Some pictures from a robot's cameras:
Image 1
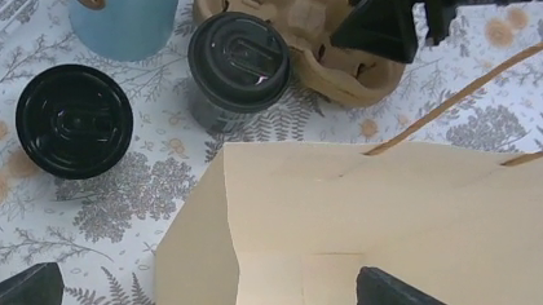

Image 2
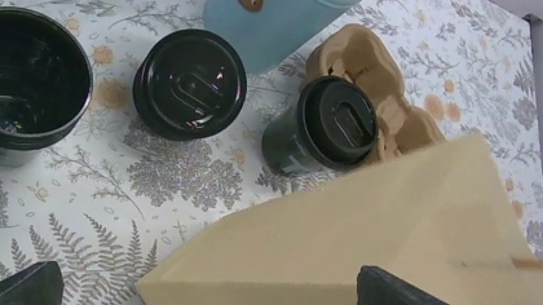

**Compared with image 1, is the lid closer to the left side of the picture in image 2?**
no

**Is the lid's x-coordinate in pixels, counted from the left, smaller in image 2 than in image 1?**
no

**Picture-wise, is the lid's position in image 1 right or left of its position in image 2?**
left

